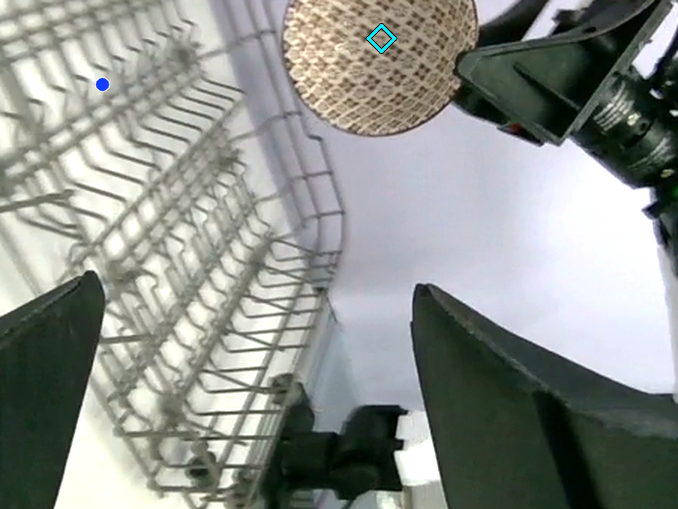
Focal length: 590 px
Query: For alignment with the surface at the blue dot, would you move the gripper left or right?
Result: Left.
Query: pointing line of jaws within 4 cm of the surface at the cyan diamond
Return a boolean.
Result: False
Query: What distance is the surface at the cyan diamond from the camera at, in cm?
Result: 33.0 cm.
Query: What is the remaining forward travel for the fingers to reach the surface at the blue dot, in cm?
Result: 32.2 cm.
